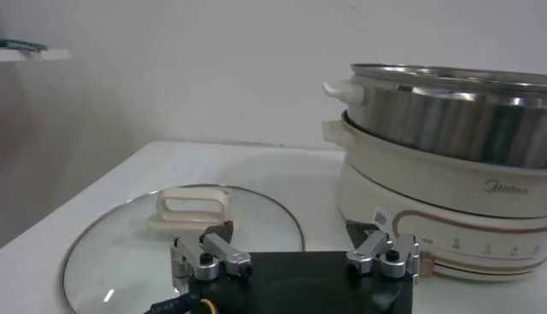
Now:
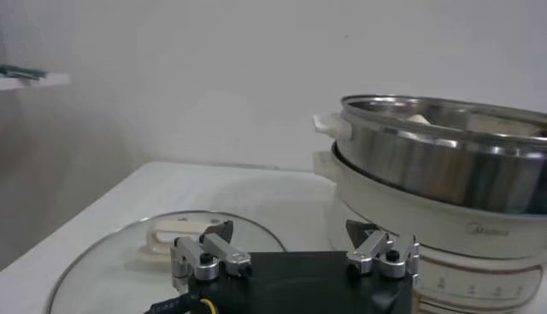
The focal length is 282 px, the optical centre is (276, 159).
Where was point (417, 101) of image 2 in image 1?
[429, 71]
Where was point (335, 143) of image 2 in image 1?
[345, 113]
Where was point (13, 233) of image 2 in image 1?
[21, 215]
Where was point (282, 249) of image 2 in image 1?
[293, 222]
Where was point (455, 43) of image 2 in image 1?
[466, 12]
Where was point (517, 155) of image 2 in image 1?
[539, 106]
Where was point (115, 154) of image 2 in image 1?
[120, 134]
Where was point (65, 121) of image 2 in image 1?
[68, 101]
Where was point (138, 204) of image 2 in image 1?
[145, 179]
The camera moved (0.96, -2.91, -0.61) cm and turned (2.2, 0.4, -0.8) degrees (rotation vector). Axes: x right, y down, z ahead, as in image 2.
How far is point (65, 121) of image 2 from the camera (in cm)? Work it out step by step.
In image 1: (68, 101)
Lens distortion: small
Corrected for the turn = (68, 101) rotated by (-2.2, -0.4, 0.8) degrees = (67, 109)
Shift in y = 109 - 121 = -12 px
Pixels from centre = 109 - 159 = -50 px
Depth = (focal length · move down - pixels from centre · move ahead) / shift = (282 · (-2.91) - (-50) · (-0.61)) / (-12) = (-820.62 - 30.5) / (-12) = -851.12 / (-12) = 70.9 cm
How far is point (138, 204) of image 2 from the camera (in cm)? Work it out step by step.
In image 1: (145, 179)
Lens distortion: small
Corrected for the turn = (145, 179) rotated by (-2.2, -0.4, 0.8) degrees = (142, 188)
Shift in y = 188 - 204 = -16 px
Pixels from centre = 188 - 159 = 29 px
Depth = (focal length · move down - pixels from centre · move ahead) / shift = (282 · (-2.91) - 29 · (-0.61)) / (-16) = (-820.62 - (-17.69)) / (-16) = -802.93 / (-16) = 50.2 cm
